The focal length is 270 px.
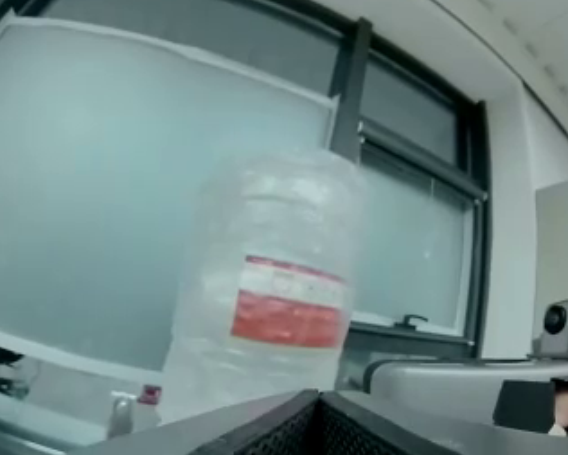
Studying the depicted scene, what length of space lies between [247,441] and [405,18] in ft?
5.501

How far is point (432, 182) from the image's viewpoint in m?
1.188

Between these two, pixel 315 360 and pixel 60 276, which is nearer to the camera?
pixel 315 360

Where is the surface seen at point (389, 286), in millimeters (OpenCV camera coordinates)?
(431, 240, 1044)

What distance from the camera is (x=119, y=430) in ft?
2.459

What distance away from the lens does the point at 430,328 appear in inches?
41.70

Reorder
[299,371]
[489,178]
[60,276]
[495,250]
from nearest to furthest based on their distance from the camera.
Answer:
1. [299,371]
2. [60,276]
3. [495,250]
4. [489,178]

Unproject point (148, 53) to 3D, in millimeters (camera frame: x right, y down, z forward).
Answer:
(-545, -699, 959)

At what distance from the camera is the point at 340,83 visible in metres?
1.152

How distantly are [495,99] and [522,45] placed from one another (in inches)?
16.50

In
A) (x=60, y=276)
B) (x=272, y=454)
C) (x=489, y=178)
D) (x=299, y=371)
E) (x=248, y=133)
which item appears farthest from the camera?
(x=489, y=178)

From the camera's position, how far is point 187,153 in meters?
0.932

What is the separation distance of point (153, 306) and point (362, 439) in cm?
87.7

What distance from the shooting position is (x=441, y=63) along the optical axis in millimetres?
1299

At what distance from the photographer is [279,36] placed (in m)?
1.180

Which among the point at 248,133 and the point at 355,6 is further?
the point at 355,6

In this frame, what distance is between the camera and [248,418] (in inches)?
3.24

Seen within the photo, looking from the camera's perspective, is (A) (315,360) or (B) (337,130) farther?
(B) (337,130)

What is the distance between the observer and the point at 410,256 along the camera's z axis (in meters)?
1.107

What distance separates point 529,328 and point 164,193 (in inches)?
59.89

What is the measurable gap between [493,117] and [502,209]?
2.038 feet

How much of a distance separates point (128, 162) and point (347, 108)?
84.6 centimetres

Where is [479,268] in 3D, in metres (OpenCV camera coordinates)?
(0.955, 0.187, 1.130)
